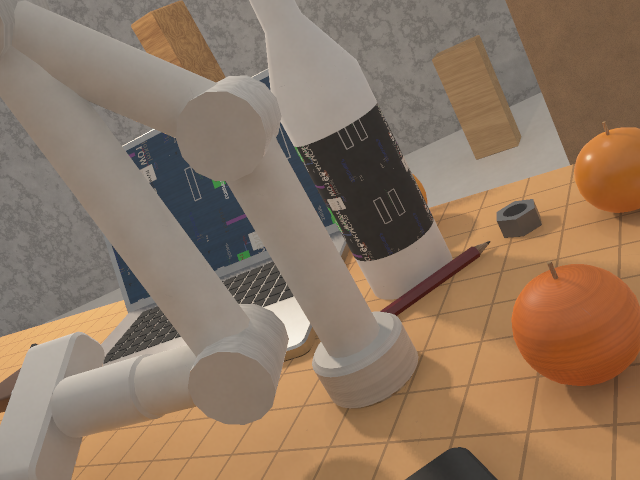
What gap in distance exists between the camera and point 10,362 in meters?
0.970

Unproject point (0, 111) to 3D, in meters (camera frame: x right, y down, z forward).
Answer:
(-1.961, -0.789, 3.891)

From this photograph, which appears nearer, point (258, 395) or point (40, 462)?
point (258, 395)

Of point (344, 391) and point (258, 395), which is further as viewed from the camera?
point (344, 391)

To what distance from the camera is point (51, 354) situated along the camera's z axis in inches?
18.67

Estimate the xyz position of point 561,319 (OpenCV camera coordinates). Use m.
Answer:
(0.119, 0.039, 0.313)

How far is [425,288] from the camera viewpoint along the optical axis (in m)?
0.509

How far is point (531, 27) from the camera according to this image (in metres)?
1.650

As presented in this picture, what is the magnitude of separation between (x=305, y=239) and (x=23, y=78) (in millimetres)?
185

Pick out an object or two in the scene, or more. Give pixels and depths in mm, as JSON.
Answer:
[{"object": "nut", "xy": [518, 218], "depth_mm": 515}]

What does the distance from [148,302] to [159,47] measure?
44.09 inches

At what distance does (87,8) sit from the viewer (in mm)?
3586

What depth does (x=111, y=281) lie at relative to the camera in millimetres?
4296

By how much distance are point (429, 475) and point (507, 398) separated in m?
0.068

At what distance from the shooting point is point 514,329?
0.340m

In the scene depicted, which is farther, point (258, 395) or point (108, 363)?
point (108, 363)

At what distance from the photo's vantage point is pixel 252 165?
363 mm

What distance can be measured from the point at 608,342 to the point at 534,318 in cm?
3.6
